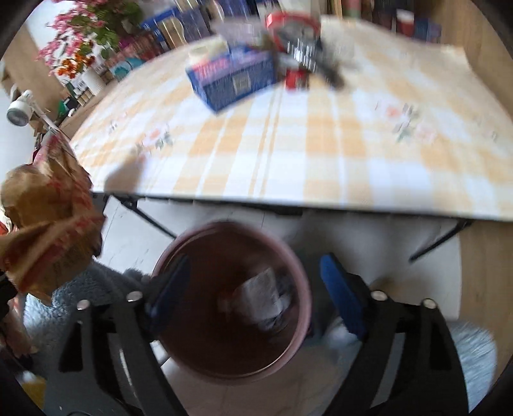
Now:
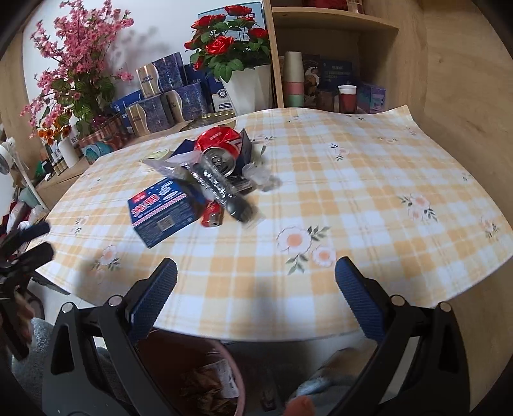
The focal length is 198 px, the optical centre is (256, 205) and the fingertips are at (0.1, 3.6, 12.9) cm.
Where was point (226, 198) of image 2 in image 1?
[316, 62]
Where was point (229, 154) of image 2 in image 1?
[311, 28]
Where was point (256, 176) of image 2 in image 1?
[339, 52]
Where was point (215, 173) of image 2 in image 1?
[301, 39]
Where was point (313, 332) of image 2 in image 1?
[432, 205]
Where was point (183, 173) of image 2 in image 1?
[260, 38]
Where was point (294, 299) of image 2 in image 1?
[409, 167]
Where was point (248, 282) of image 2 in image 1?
[358, 142]
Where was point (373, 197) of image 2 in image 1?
[450, 104]
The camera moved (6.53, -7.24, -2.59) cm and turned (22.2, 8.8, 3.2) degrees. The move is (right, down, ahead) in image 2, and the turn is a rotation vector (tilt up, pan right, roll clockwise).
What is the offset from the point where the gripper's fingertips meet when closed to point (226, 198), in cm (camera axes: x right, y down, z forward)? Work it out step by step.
In image 1: (316, 62)
Lens distortion: too large to triangulate
Depth ≈ 24.4 cm
Right of the camera = (x - centre x) × depth / focal length = (226 - 256) × 24.4 / 198 = -3.7 cm
Down from the camera = (y - centre y) × depth / focal length = (198 - 205) × 24.4 / 198 = -0.9 cm
Offset = (right, down, depth) - fingertips = (-3.7, -0.9, 24.4) - (0.1, 3.6, 12.9) = (-3.8, -4.5, 11.5) cm
Would closing now pinch that exact spot? no
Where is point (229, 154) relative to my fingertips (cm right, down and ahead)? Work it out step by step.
In image 1: (311, 28)
Lens distortion: too large to triangulate
Depth ≈ 27.6 cm
Right of the camera ≈ -3.9 cm
Down from the camera ≈ -7.4 cm
Offset = (right, down, depth) - fingertips = (-3.9, -7.4, 27.6) - (0.1, 3.6, 12.9) = (-4.0, -11.0, 14.7) cm
Would closing now pinch that exact spot? no
